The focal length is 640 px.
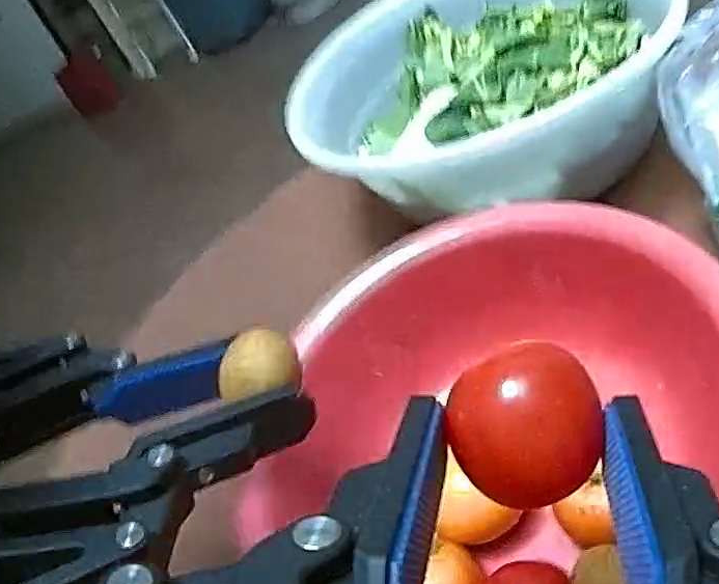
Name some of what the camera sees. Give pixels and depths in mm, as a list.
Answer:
- red tomato [525,424]: 105 mm

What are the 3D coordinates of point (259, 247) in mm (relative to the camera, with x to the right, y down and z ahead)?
(-70, -30, 439)

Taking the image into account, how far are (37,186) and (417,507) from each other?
3051 millimetres

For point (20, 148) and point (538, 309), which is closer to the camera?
point (538, 309)

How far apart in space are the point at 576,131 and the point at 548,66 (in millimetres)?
74

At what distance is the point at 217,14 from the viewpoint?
7.603ft

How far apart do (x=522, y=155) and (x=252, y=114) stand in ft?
5.689

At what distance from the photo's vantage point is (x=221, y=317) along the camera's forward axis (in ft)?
1.347

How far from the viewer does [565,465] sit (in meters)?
0.103

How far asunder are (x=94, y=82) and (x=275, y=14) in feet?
3.350

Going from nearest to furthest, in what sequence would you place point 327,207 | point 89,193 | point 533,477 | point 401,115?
point 533,477
point 401,115
point 327,207
point 89,193

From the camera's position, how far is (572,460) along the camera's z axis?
10.3 centimetres

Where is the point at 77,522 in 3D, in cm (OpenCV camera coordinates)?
(-6.7, 5.2, 12.9)

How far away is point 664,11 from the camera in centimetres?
27.5

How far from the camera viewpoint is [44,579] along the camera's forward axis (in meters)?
0.111

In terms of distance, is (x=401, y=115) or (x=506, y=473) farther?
(x=401, y=115)

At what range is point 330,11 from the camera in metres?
2.166

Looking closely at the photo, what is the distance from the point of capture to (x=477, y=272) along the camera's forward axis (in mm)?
266
